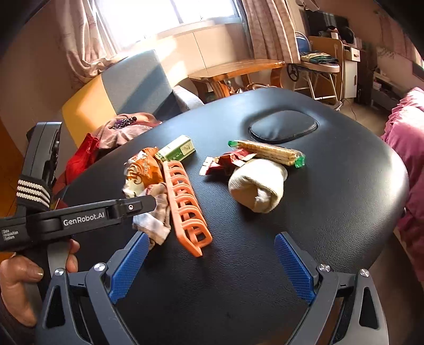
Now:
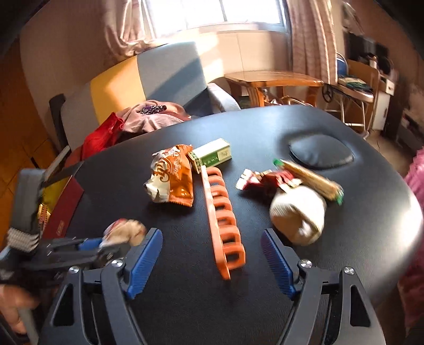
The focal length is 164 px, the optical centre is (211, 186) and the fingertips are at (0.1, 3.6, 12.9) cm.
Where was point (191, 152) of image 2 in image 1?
[157, 153]
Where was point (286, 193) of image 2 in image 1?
[240, 167]
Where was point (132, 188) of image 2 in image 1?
[113, 197]
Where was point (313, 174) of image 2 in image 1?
[267, 146]
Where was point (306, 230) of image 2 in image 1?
[263, 197]
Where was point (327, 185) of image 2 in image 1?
[283, 153]
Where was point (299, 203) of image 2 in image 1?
[252, 174]
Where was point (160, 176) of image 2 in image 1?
[134, 179]
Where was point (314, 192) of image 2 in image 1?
[270, 161]
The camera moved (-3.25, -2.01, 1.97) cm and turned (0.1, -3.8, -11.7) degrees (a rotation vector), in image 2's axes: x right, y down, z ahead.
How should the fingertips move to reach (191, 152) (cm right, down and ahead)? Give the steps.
In image 1: (157, 153)
Lens distortion: too large to triangulate
Estimated depth: about 27.6 cm
Right of the camera: about -3.5 cm
Down from the camera: about -5.8 cm
From the fingertips = (right, down, depth) - fingertips = (-3.5, -5.8, 27.6) - (0.1, 3.6, 12.9) = (-3.6, -9.4, 14.7) cm
Between the fingers? no
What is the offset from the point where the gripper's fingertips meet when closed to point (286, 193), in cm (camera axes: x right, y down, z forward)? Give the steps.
In image 1: (240, 167)
Lens distortion: too large to triangulate
Estimated depth: about 16.6 cm
Right of the camera: about 8.2 cm
Down from the camera: about 0.8 cm
From the fingertips = (right, down, depth) - fingertips = (8.2, 0.8, 16.6) - (0.1, 3.6, 12.9) = (8.1, -2.8, 3.7) cm
Between the fingers? no
